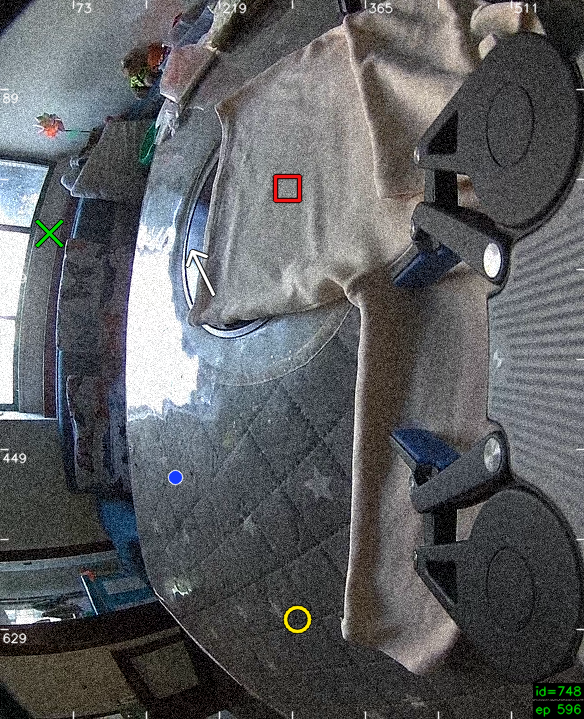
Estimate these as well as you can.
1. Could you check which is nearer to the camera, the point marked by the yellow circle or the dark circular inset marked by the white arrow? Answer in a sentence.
Looking at the point marked by the yellow circle and the dark circular inset marked by the white arrow, the camera sits closer to the point marked by the yellow circle.
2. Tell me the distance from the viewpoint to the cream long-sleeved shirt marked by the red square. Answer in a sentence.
The scene depth at the cream long-sleeved shirt marked by the red square is 245 mm.
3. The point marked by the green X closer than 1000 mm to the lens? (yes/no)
no
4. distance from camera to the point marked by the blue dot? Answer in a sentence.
From the viewpoint of this photo, the point marked by the blue dot is 366 mm away.
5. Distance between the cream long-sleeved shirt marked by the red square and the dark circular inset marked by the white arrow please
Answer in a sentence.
Between the cream long-sleeved shirt marked by the red square and the dark circular inset marked by the white arrow, the distance is 164 mm.
